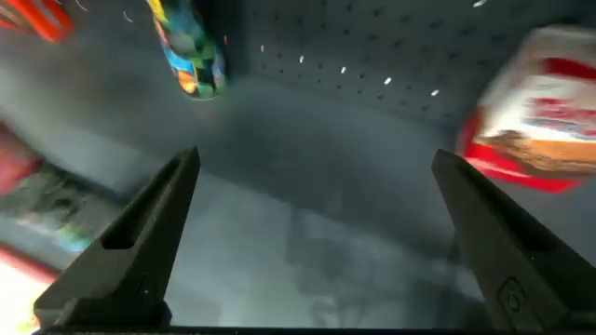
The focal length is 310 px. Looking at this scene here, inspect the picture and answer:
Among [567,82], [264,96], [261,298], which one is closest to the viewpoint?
[567,82]

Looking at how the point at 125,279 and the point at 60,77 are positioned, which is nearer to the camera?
the point at 125,279

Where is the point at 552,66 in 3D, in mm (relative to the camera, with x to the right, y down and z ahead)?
(158, -62, 185)

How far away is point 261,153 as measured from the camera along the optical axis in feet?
1.087

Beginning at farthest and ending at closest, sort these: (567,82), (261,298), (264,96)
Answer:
(264,96)
(261,298)
(567,82)

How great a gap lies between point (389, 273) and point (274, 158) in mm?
160

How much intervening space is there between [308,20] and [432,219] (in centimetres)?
22.4

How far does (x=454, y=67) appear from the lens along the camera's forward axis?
0.266 m

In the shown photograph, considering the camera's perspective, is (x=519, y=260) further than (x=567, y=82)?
No

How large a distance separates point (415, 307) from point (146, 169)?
0.297 metres

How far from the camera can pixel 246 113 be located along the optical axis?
358 millimetres

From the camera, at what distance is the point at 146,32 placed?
1.343 ft

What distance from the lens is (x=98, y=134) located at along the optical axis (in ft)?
1.156

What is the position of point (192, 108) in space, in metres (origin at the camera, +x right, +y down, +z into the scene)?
(-0.126, -0.071, 0.364)

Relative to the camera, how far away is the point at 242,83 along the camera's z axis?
1.240ft

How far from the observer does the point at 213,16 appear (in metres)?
0.328

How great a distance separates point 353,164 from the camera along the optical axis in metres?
0.319

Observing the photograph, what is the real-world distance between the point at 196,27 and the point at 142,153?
14.9cm

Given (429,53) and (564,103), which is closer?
(564,103)

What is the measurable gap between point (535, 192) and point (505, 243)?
24.4 cm

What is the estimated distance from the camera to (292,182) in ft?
1.029

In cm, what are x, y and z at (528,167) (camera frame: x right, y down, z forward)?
(19.4, 0.0, 25.0)
